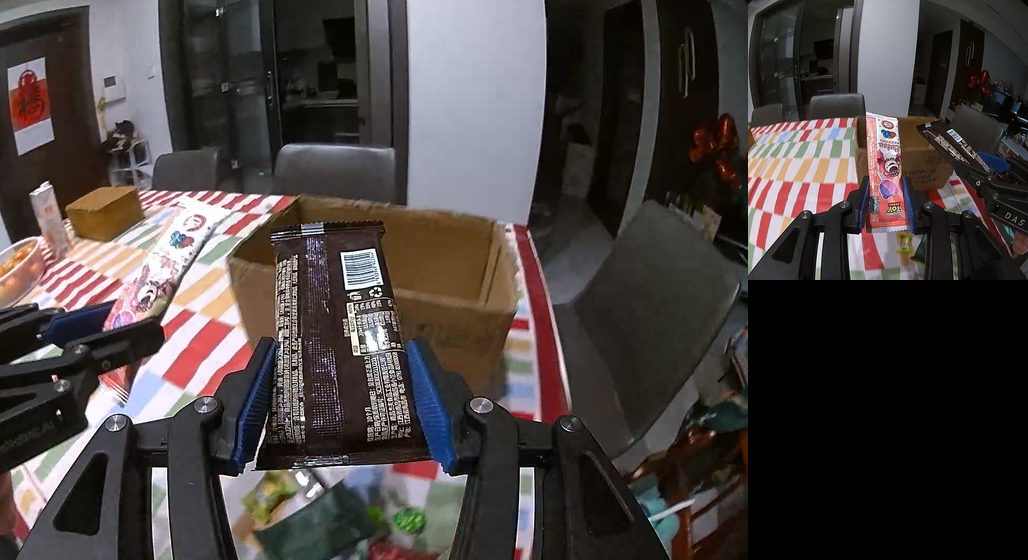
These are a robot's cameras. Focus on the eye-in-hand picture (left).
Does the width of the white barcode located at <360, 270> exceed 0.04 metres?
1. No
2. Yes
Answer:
1.
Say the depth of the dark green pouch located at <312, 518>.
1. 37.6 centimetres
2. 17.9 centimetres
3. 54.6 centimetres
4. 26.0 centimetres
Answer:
2.
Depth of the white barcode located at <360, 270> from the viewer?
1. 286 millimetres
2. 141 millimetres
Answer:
2.
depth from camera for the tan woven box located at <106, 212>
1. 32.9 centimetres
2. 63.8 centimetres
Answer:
2.
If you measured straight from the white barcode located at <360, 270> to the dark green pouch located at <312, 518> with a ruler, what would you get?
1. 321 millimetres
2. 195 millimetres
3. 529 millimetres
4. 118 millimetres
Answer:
2.
